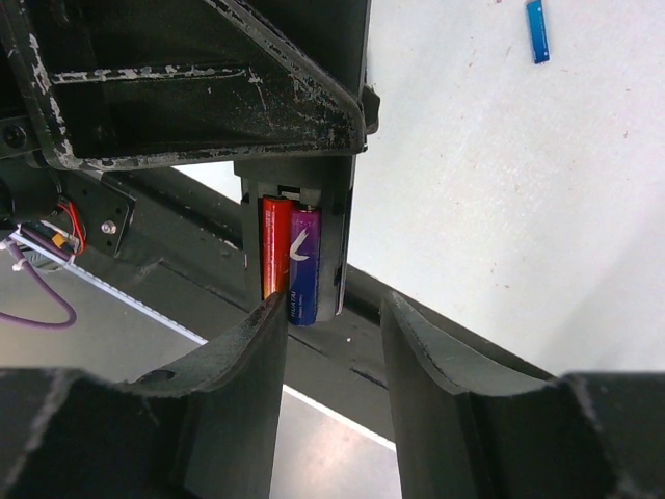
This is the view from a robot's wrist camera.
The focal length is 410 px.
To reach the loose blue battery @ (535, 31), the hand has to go right.
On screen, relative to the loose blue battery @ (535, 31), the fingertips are lower.
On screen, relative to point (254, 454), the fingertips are higher.
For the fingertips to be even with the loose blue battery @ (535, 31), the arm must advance 9.3 inches.
